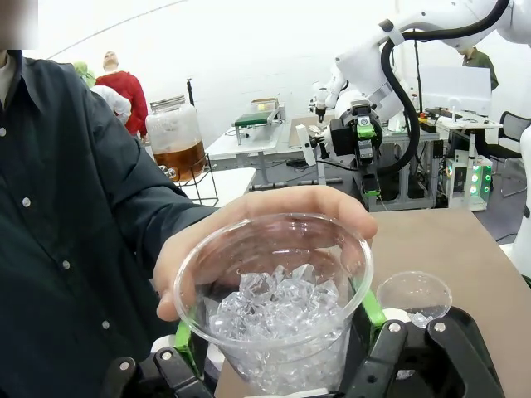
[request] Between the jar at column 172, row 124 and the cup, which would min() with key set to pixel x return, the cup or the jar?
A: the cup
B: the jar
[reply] B: the jar
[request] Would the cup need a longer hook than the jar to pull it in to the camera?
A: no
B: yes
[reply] A: no
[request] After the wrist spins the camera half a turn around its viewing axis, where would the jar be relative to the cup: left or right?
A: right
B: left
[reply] A: right
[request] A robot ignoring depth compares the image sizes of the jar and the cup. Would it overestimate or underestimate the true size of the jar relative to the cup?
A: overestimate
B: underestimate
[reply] B: underestimate
